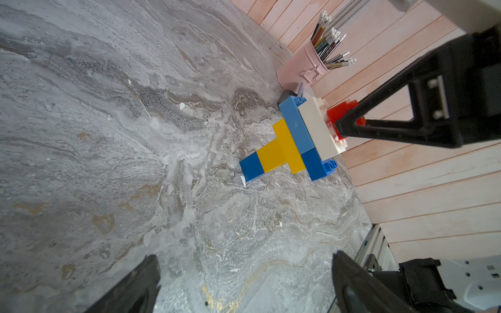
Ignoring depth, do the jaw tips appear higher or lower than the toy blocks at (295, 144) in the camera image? lower
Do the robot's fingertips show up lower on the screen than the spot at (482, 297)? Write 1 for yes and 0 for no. 0
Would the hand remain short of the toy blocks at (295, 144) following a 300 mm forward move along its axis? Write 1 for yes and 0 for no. 0
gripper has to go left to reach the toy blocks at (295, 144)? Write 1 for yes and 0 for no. 0
